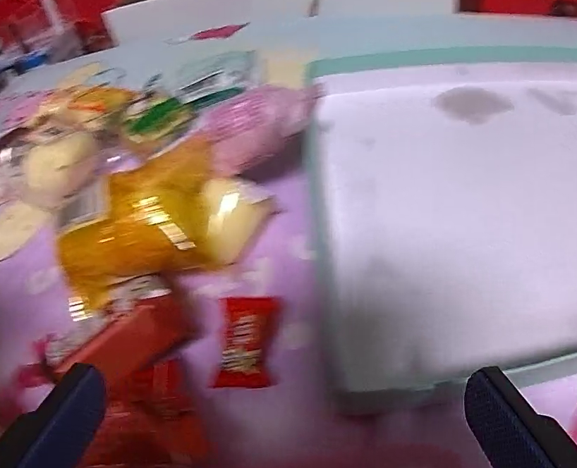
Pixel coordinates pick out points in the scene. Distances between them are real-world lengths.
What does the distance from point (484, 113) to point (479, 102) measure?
1.3 cm

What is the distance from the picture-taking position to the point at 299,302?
20.4cm

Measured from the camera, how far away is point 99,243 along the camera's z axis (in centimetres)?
18.6

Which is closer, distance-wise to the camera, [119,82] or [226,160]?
[226,160]

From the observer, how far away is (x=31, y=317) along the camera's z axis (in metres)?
0.22

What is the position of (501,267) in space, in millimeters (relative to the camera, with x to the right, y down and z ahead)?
(104, 16, 194)

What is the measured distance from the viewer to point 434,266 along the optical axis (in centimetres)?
20.2

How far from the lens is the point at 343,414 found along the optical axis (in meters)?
0.17

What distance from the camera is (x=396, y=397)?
0.497 feet

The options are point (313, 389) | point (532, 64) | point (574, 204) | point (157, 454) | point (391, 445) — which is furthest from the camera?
point (532, 64)

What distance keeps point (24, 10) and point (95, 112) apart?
0.45m

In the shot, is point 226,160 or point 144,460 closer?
point 144,460

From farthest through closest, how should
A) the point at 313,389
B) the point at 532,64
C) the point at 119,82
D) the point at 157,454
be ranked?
the point at 119,82
the point at 532,64
the point at 313,389
the point at 157,454

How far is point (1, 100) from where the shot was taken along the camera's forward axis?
0.43m

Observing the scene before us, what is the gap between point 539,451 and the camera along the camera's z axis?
6.7 centimetres

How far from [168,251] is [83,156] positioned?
0.13m

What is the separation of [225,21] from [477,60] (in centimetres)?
28.5

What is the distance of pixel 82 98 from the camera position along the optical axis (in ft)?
0.99

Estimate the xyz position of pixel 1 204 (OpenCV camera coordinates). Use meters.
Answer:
(-0.228, -0.025, 0.291)

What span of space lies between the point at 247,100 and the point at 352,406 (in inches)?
6.10

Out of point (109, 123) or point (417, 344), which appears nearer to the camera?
point (417, 344)

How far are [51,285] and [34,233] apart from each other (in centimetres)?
5.4

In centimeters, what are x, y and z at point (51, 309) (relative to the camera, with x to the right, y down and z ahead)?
(-13.7, 4.3, 22.3)
